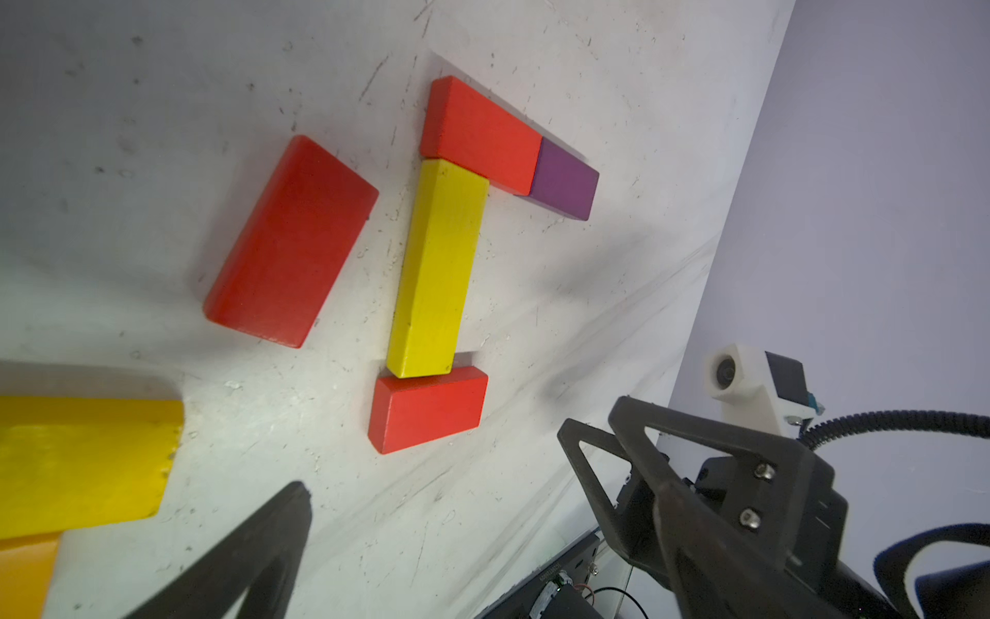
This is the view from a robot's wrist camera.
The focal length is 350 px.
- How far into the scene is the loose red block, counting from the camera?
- 112 mm.
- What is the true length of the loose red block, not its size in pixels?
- 60 mm.
